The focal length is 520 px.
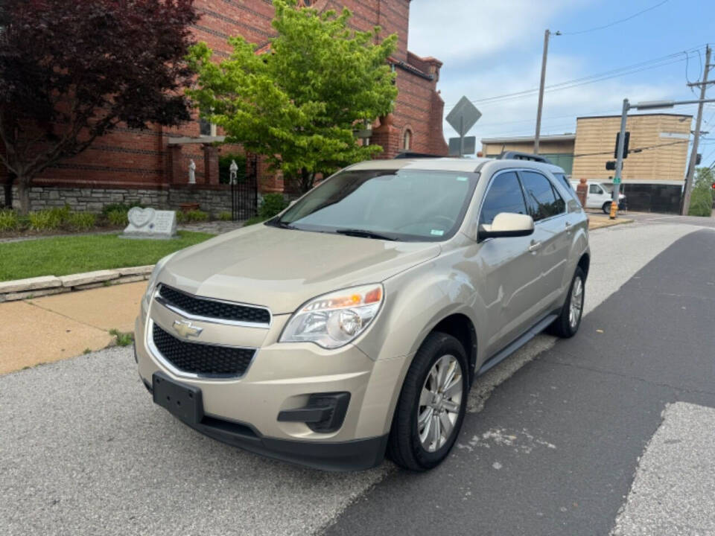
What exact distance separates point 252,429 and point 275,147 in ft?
29.3

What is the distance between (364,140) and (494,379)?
1402 centimetres

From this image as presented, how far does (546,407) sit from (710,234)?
21.3 metres

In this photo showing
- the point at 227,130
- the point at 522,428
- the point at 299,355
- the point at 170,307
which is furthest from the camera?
the point at 227,130

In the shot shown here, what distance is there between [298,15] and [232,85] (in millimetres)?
1932

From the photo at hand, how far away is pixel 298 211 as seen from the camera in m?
4.27

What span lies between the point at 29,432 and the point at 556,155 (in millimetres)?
55040

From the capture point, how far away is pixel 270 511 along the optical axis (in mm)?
2578

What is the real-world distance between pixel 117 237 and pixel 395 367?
896 cm

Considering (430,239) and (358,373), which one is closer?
(358,373)

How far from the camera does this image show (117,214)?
40.8ft

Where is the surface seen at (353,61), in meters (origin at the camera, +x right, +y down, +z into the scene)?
(-0.08, -3.92, 9.91)

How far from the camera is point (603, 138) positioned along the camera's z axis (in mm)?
47562

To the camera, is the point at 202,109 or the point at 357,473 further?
the point at 202,109

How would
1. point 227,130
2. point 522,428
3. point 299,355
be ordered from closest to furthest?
1. point 299,355
2. point 522,428
3. point 227,130

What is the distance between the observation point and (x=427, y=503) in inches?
106

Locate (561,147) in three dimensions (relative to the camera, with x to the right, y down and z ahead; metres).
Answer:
(20.54, -12.13, 52.62)

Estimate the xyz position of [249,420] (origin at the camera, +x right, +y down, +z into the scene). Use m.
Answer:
(-0.51, 0.72, 2.45)

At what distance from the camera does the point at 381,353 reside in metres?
2.49

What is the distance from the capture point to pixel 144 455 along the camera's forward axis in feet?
10.0

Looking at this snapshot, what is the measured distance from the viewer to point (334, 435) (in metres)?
2.43

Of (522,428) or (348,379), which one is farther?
(522,428)

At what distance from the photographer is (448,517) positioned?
2.57 meters
